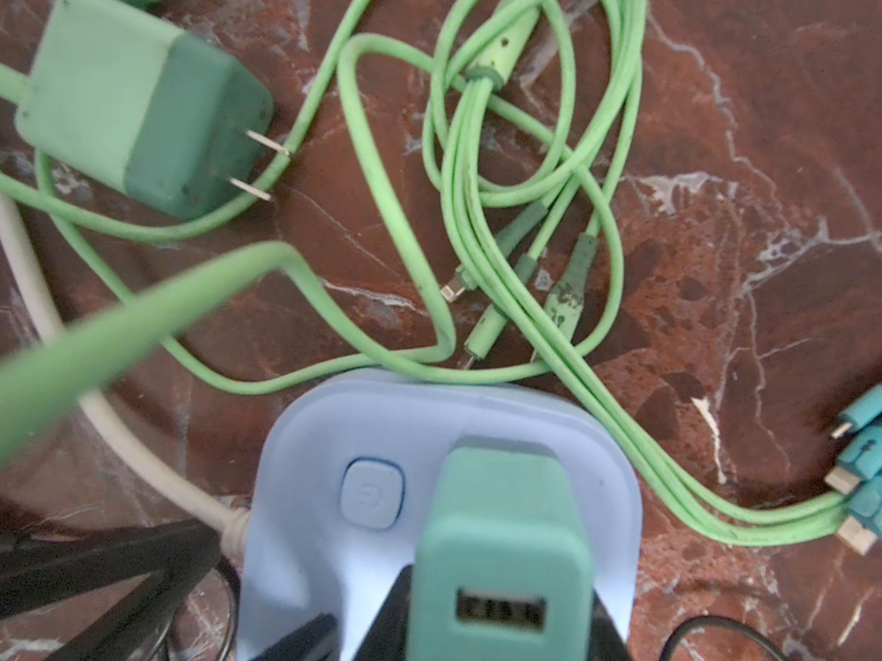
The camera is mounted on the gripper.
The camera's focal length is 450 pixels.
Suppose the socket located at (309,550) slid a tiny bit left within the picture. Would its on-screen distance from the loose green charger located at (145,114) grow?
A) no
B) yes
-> A)
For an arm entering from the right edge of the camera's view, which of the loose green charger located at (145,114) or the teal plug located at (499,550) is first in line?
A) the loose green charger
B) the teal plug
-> B)
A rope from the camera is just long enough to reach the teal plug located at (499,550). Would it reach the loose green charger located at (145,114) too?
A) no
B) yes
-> A)
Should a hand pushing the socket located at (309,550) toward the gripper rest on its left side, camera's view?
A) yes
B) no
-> A)
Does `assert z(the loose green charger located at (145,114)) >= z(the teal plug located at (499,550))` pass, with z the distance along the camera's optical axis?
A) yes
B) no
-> A)
